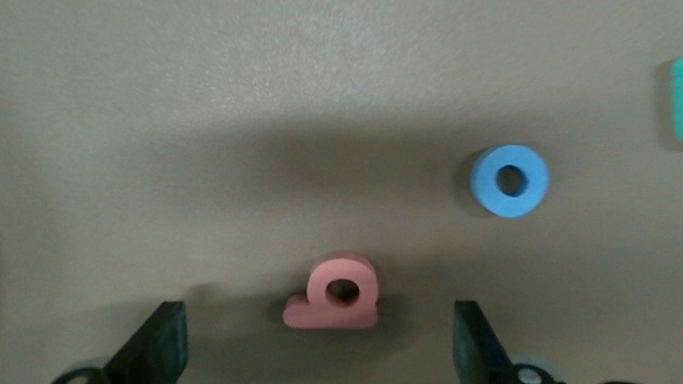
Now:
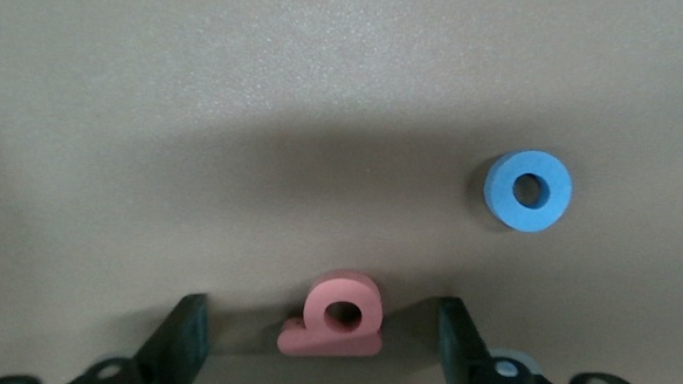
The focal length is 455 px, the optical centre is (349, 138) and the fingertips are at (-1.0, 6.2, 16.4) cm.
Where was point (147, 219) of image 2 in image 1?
[164, 204]
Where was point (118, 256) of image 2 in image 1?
[136, 239]
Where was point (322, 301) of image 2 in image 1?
[323, 279]
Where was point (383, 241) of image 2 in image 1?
[378, 225]
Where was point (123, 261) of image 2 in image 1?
[141, 243]
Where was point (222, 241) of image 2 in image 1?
[232, 225]
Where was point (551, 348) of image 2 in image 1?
[533, 324]
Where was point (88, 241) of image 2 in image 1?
[109, 224]
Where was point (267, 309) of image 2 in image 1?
[273, 287]
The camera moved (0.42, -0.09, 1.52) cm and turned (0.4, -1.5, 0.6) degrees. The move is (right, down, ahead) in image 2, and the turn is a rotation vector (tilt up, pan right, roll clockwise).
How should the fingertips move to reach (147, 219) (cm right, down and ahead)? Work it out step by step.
In image 1: (164, 204)
Lens distortion: small
With the camera's turn undone = (164, 204) rotated by (-0.4, 1.5, -0.6) degrees = (178, 208)
Shift in x = 178 - 147 = 31 px
Pixels from centre = 178 - 349 = -171 px
Depth = (focal length * move right - pixels from centre * move ahead) / shift = (455 * 0.42 - (-171) * 1.52) / 31 = (191.1 - (-259.92)) / 31 = 451.02 / 31 = 14.5 cm
Right of the camera = (x - centre x) * depth / focal length = (147 - 349) * 14.5 / 455 = -6.4 cm
Down from the camera = (y - centre y) * depth / focal length = (219 - 138) * 14.5 / 455 = 2.6 cm
From the fingertips = (right, down, depth) - fingertips = (-6.4, 2.6, 14.5) - (-1.0, 6.2, 16.4) = (-5.4, -3.6, -1.9) cm
Between the fingers? no
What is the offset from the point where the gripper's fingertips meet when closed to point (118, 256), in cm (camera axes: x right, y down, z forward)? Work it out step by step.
In image 1: (136, 239)
Lens distortion: small
With the camera's turn undone = (136, 239) rotated by (-0.4, 1.5, -0.6) degrees = (151, 243)
Shift in x = 151 - 118 = 33 px
Pixels from centre = 151 - 349 = -198 px
Depth = (focal length * move right - pixels from centre * move ahead) / shift = (455 * 0.42 - (-198) * 1.52) / 33 = (191.1 - (-300.96)) / 33 = 492.06 / 33 = 14.9 cm
Right of the camera = (x - centre x) * depth / focal length = (118 - 349) * 14.9 / 455 = -7.6 cm
Down from the camera = (y - centre y) * depth / focal length = (256 - 138) * 14.9 / 455 = 3.9 cm
From the fingertips = (right, down, depth) - fingertips = (-7.6, 3.9, 14.9) - (-1.0, 6.2, 16.4) = (-6.6, -2.3, -1.5) cm
Between the fingers? no
